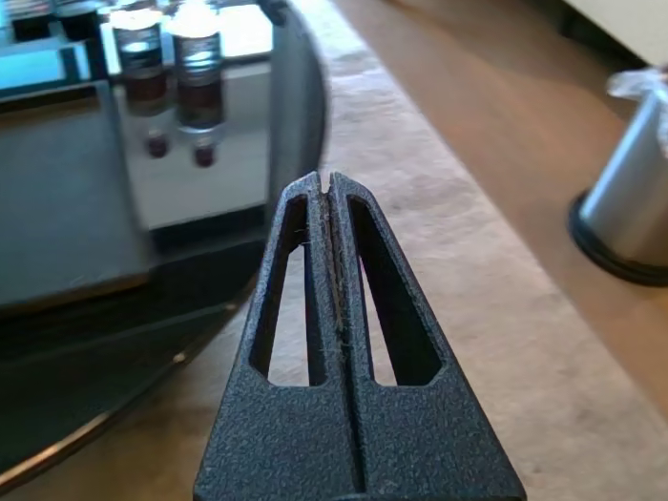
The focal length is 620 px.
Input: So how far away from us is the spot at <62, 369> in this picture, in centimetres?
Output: It's 39.7 cm away.
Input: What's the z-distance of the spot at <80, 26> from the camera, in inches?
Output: Somewhere near 26.3 in.
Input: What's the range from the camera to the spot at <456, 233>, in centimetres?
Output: It's about 112.4 cm away.
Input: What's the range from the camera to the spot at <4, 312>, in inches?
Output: The camera is 16.2 in from the spot at <4, 312>.
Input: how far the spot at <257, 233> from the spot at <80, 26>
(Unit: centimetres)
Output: Somewhere around 37.5 cm.
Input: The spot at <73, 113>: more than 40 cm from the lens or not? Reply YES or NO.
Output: YES.
